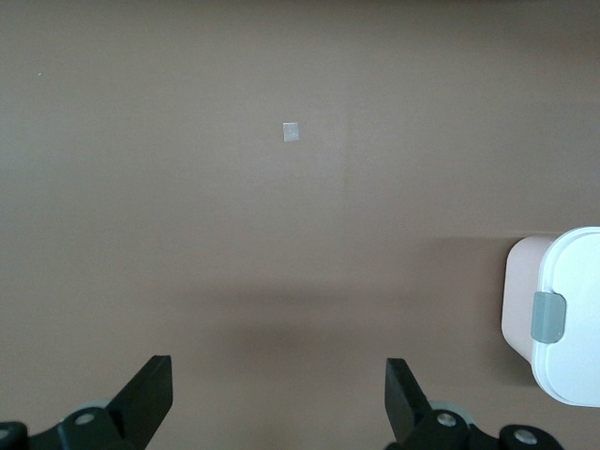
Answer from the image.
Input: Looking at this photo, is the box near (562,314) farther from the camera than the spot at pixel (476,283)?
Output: No.
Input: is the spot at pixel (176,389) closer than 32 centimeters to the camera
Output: No.
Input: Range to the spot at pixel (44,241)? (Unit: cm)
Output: 61.5 centimeters.
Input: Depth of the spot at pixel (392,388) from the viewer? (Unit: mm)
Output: 138 millimeters.
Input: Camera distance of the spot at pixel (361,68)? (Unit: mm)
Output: 579 millimeters.
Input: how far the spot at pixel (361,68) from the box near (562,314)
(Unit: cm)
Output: 45.5 centimeters.
